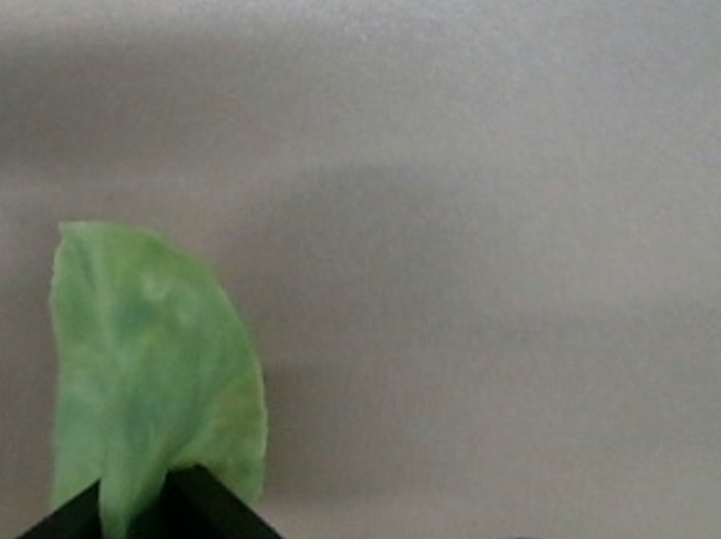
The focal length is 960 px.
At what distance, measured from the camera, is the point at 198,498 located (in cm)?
14.0

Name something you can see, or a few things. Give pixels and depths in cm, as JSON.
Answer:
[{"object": "lettuce", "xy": [153, 390], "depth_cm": 14.0}]

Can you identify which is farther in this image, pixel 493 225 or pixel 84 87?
pixel 493 225

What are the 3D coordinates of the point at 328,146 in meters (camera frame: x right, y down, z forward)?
(-0.007, -0.025, 0.196)

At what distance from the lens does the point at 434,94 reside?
196mm

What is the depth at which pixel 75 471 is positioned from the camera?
145 mm

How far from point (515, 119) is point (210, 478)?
98 mm

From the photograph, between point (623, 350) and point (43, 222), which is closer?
point (43, 222)

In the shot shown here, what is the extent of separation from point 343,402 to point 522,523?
0.050 metres

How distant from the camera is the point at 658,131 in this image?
205 mm

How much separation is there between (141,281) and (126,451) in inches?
0.96

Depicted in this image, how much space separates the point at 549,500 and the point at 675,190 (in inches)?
2.92

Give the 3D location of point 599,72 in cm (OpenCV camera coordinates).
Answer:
(4.8, -4.1, 20.0)

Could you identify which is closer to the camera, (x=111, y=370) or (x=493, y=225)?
(x=111, y=370)

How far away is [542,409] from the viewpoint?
0.221 meters

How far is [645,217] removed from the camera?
211mm

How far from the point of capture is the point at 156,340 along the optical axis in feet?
0.461

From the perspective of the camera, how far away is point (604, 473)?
0.228 metres
